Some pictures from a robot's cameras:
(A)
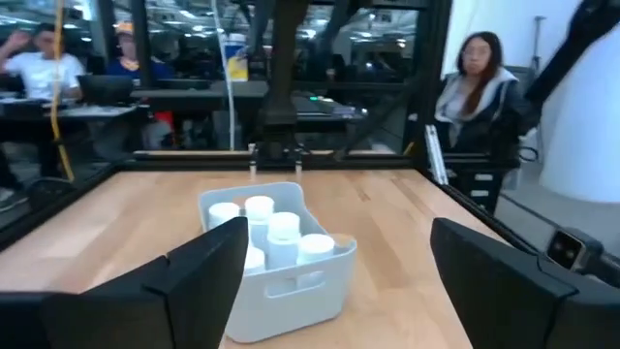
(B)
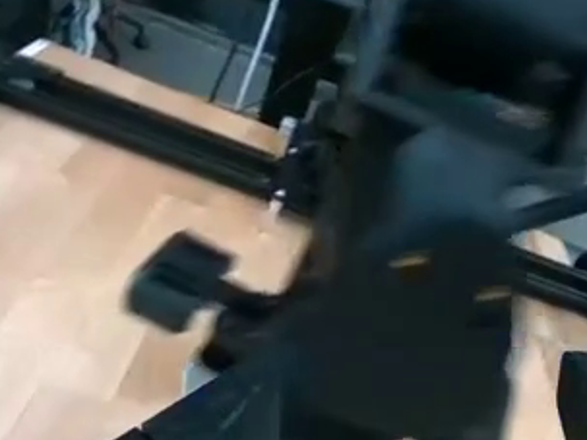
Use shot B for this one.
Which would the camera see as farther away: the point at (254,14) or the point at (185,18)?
the point at (185,18)
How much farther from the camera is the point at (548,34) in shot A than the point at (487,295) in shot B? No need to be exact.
3.0 meters
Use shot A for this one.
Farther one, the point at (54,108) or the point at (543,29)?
the point at (543,29)
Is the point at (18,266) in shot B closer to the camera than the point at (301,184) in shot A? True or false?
true
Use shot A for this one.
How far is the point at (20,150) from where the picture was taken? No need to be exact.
2.5 meters
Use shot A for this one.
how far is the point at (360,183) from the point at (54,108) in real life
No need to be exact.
2.1 meters
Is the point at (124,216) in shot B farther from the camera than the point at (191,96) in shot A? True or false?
false
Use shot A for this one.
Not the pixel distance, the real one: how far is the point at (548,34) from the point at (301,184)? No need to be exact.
3.7 meters
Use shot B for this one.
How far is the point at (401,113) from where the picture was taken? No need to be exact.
0.2 meters
